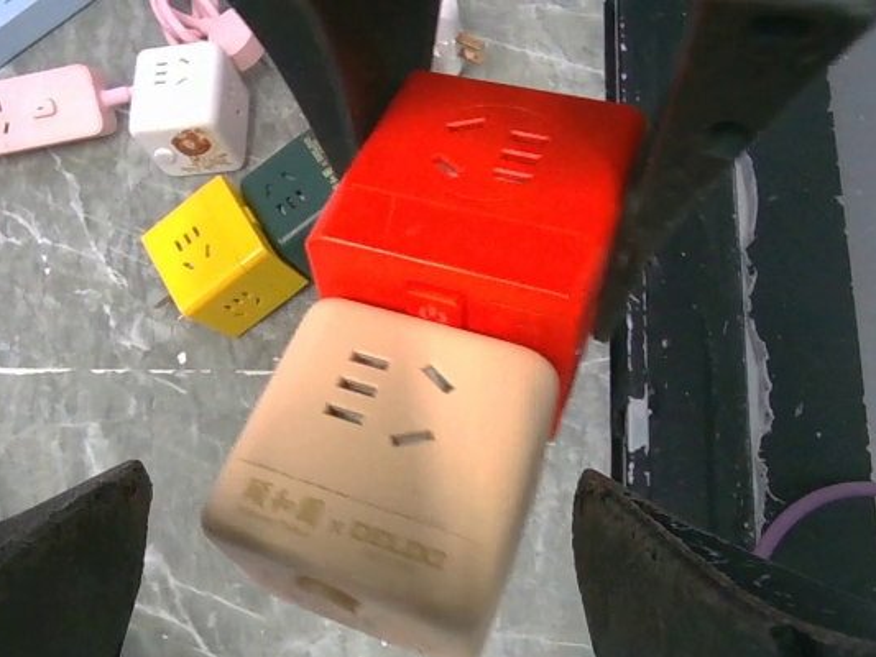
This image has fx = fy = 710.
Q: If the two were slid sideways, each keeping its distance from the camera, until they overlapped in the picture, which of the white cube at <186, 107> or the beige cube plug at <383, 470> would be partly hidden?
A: the white cube
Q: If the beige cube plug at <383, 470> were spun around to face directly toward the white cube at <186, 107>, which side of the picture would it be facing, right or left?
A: left
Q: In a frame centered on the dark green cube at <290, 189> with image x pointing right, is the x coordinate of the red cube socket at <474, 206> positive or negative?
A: positive
